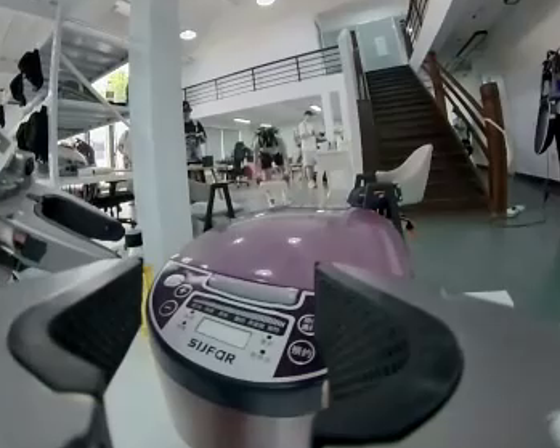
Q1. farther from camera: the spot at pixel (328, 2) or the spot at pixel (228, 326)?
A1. the spot at pixel (328, 2)

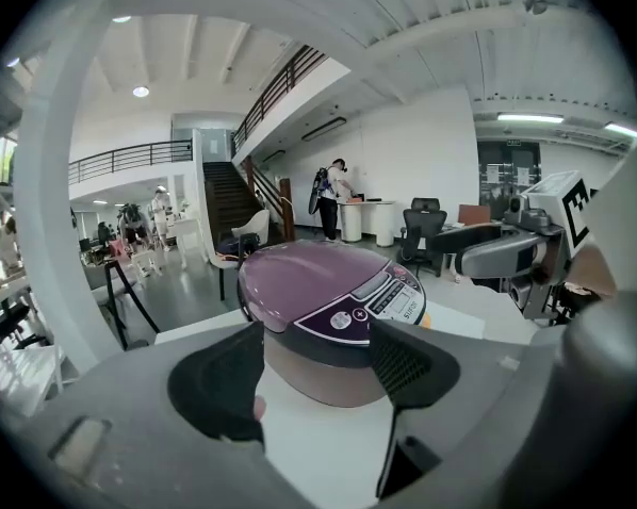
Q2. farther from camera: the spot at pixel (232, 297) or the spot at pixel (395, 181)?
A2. the spot at pixel (395, 181)

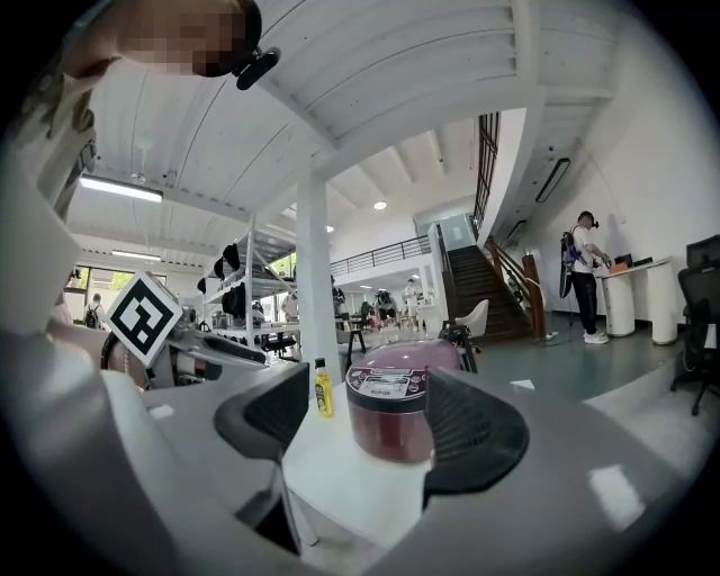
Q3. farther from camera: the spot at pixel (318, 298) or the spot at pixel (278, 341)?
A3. the spot at pixel (278, 341)

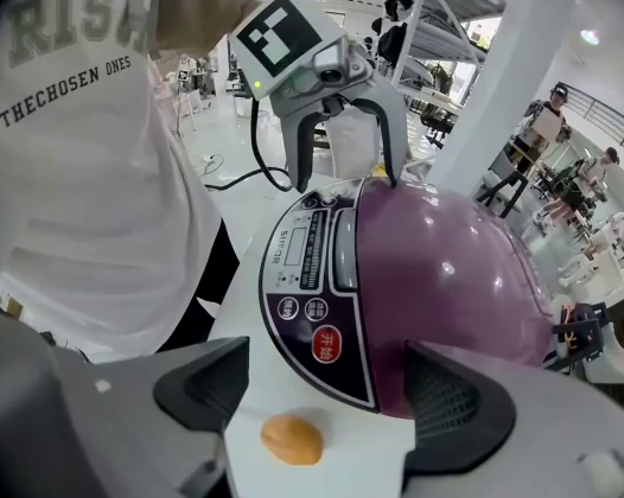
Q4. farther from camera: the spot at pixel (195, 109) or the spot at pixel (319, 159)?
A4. the spot at pixel (195, 109)

